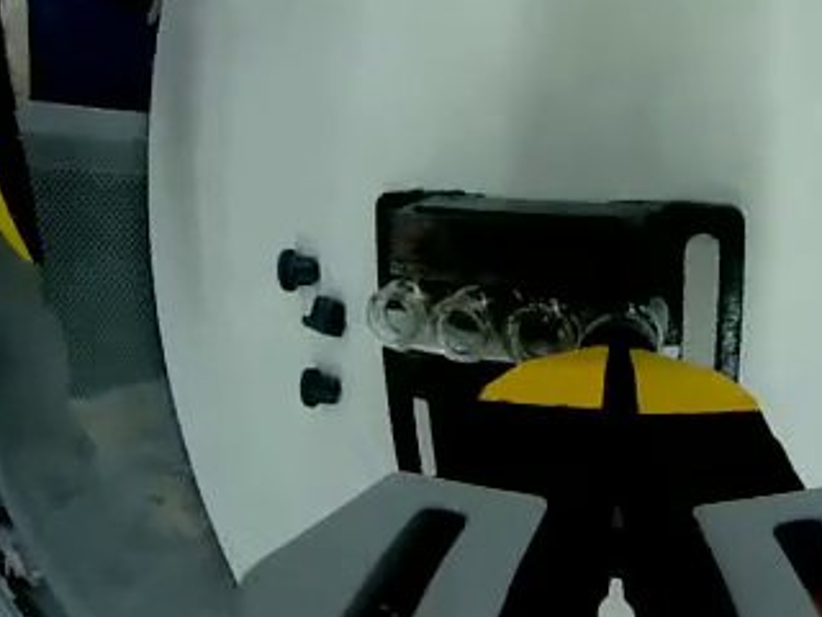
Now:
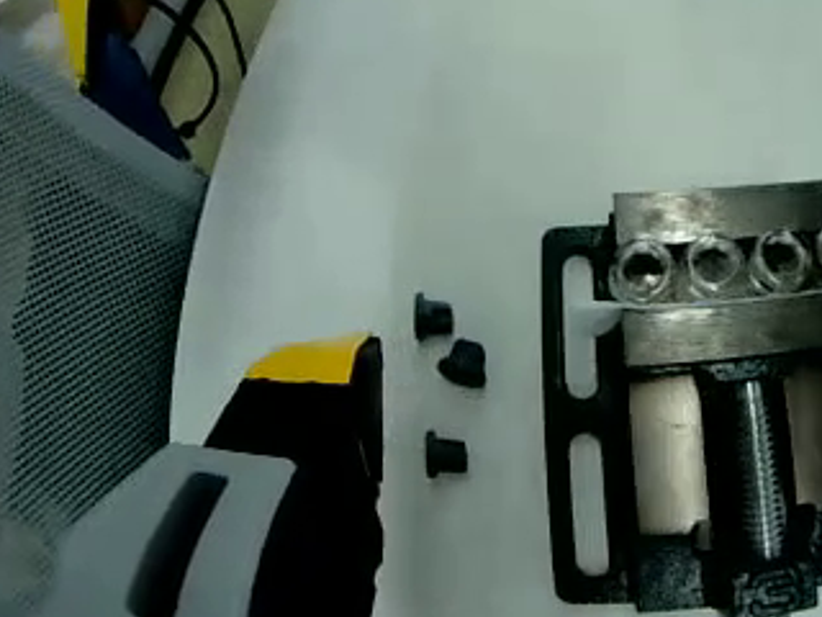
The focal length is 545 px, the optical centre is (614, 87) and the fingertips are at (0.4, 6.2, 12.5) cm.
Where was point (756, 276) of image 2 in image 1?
[505, 351]
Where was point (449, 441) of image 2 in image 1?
[327, 377]
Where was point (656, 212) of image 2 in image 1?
[425, 240]
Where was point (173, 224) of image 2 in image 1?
[132, 163]
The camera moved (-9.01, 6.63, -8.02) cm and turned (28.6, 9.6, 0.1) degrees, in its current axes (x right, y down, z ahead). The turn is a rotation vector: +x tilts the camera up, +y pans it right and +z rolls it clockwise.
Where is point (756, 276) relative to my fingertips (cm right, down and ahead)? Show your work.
Same point in image 1: (505, 351)
Lens distortion: noticeable, but triangulation still works here
Corrected for the turn = (505, 351) rotated by (-28.6, -9.6, -0.1) degrees = (310, 897)
Shift in y = 897 - 276 = 621 px
Pixels from centre = 897 - 87 = 810 px
Depth = (focal length · move down - pixels from centre · move ahead) / shift = (545 · 6.63 - 810 · (-8.02)) / 621 = (3613.35 - (-6496.2)) / 621 = 10109.55 / 621 = 16.3 cm
Right of the camera ≈ 4.5 cm
Down from the camera ≈ 6.0 cm
Offset = (right, down, depth) - fingertips = (4.5, 6.0, 16.3) - (0.4, 6.2, 12.5) = (4.1, -0.2, 3.8) cm
Between the fingers? no
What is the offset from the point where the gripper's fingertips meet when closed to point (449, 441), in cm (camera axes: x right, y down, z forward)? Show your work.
Same point in image 1: (327, 377)
Lens distortion: too large to triangulate
Depth ≈ 16.1 cm
Right of the camera ≈ -6.0 cm
Down from the camera ≈ 12.8 cm
Offset = (right, down, depth) - fingertips = (-6.0, 12.8, 16.1) - (0.4, 6.2, 12.5) = (-6.4, 6.6, 3.6) cm
Between the fingers? no
